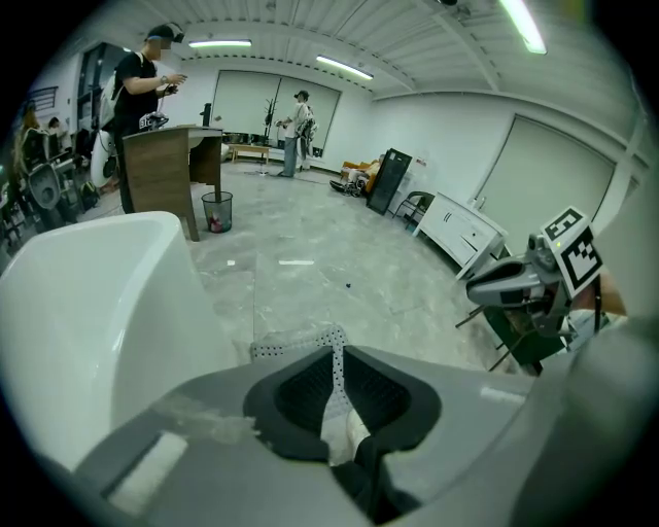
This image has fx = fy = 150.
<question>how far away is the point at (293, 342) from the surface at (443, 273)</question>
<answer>5.7 ft</answer>
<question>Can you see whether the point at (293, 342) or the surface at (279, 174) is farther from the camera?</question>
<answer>the surface at (279, 174)</answer>
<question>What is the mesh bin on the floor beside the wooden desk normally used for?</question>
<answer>It is normally used for holding rubbish until it is emptied.</answer>
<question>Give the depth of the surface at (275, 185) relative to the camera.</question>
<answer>7.3 ft</answer>
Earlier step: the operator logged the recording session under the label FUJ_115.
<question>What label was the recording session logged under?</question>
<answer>FUJ_115</answer>
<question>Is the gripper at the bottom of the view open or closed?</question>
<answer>It is open.</answer>
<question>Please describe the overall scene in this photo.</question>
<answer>This is a wide fisheye view of a bright room with pale walls, a shiny grey floor and strip lights on the ceiling. A person in dark clothes stands by a wooden desk on the left, and another person stands further back near the covered windows. A white cabinet is against the right side, and a hand-held device with black-and-white square markers is in front of it.</answer>
